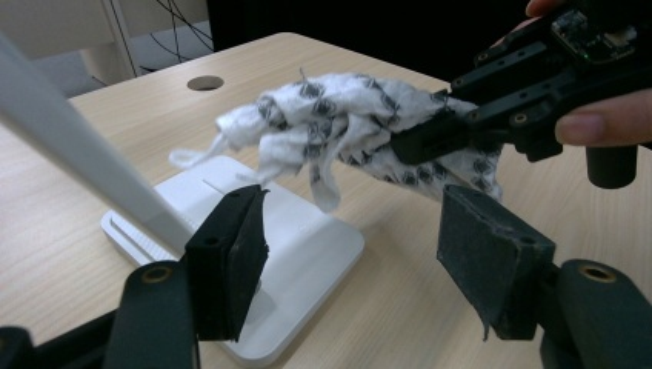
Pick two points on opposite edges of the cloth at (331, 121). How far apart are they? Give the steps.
True size ≈ 7.1 cm
Edge pixels: (329, 74), (337, 204)
Size in the image = √((337 − 329)² + (204 − 74)²) = 130 px
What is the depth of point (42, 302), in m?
0.215
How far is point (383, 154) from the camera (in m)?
0.198
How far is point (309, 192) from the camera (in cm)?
30.4
